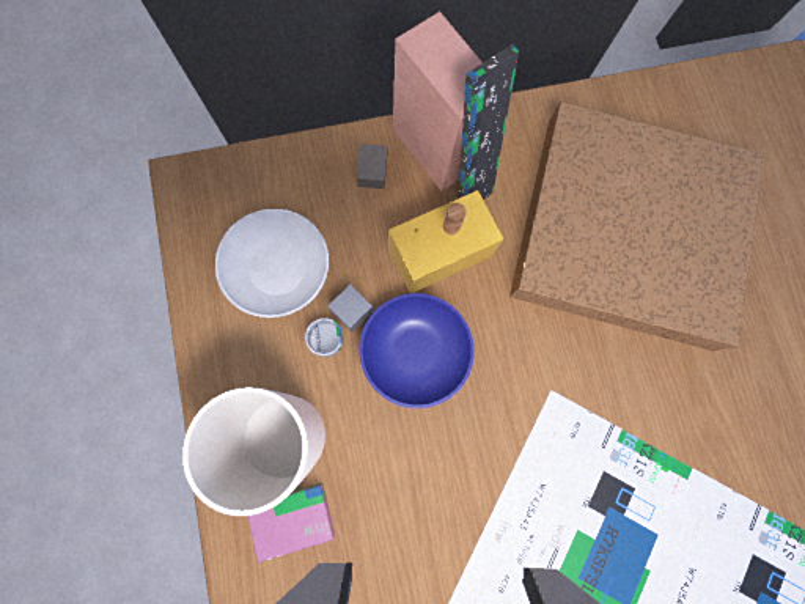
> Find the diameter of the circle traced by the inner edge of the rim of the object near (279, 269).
0.10 meters
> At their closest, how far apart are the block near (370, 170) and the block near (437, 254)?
0.06 meters
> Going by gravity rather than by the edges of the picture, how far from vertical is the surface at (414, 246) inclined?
90°
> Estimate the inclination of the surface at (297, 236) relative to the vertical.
53°
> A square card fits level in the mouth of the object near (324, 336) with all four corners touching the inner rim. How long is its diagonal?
0.03 meters
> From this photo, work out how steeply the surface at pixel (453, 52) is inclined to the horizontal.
0°
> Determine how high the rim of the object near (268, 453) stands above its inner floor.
0.12 meters
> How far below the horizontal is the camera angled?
79°
